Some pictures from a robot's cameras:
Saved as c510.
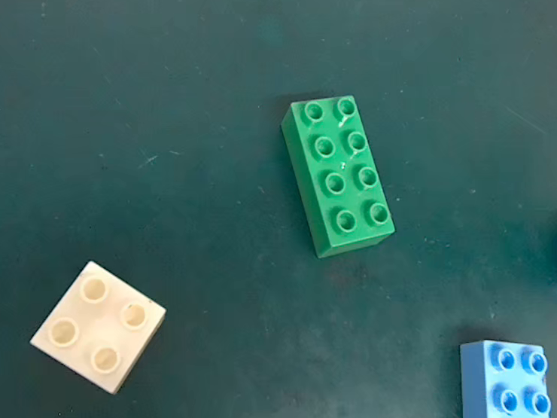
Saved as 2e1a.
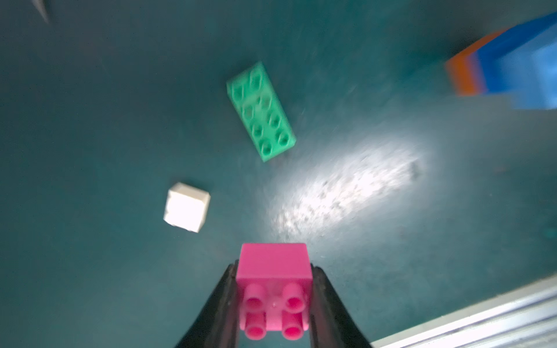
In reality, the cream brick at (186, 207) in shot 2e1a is 39 millimeters wide.
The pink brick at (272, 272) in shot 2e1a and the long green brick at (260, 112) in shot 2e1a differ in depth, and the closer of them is the pink brick.
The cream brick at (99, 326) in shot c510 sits 172 millimeters from the camera.
